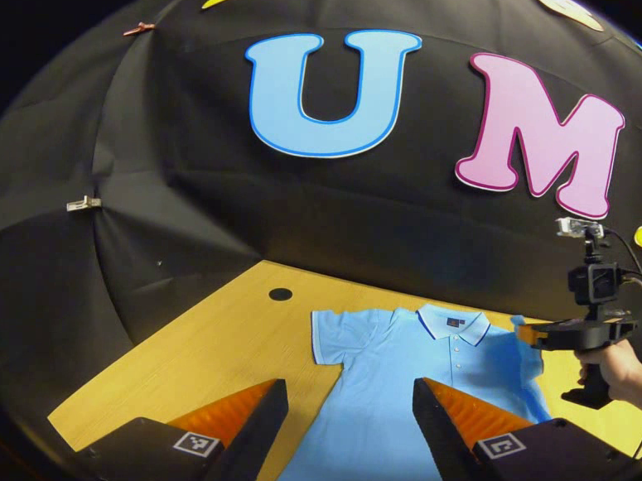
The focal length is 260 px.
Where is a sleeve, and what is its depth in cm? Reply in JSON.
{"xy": [340, 330], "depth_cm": 47.7}
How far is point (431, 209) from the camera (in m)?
0.460
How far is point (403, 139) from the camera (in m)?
0.391
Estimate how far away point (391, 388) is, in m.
0.352
